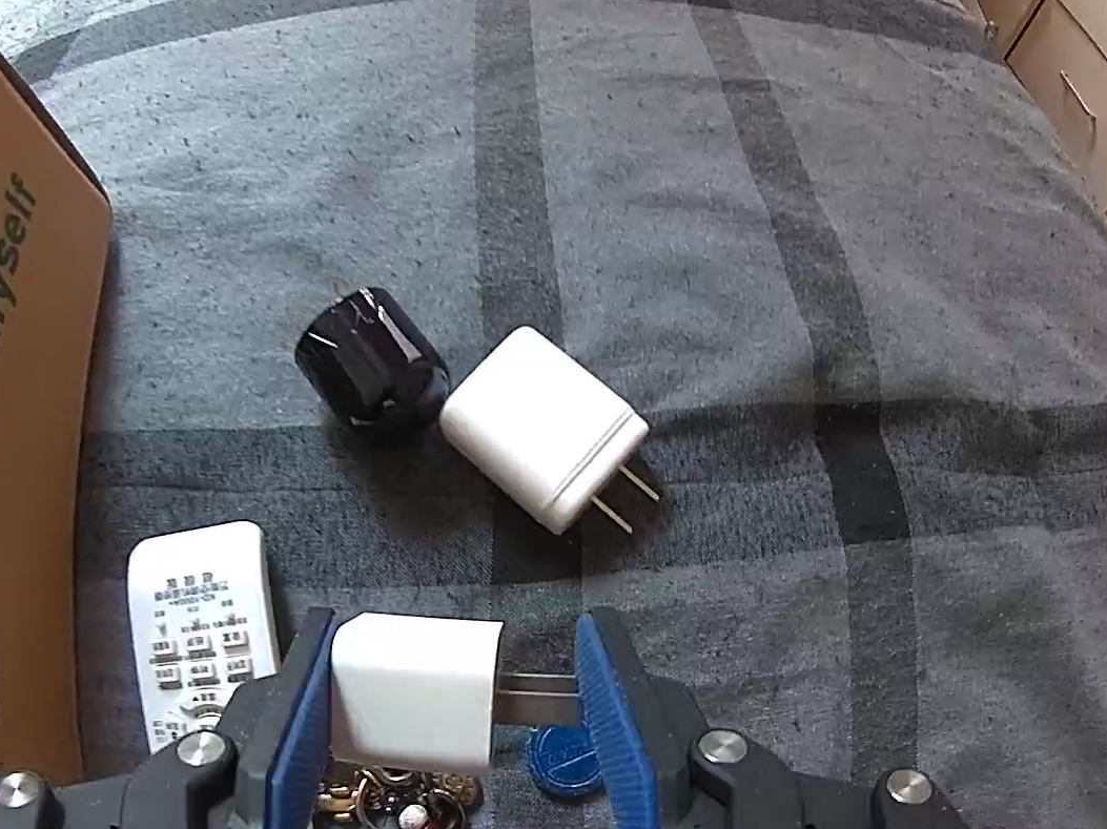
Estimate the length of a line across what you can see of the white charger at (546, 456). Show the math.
Physical size ~ 4.3 cm
Edge pixels: (511, 496), (608, 388)
Size in pixels = sqrt((608 - 511)**2 + (496 - 388)**2) = 145 px
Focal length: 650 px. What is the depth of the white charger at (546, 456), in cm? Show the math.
Distance from the camera = focal length * physical size / size in pixels = 650 * 4.3 / 145 = 19.3 cm
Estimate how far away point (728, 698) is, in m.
0.173
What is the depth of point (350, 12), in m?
0.283
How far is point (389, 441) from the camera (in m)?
0.207
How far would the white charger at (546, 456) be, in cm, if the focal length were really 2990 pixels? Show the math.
Distance from the camera = focal length * physical size / size in pixels = 2990 * 4.3 / 145 = 88.7 cm
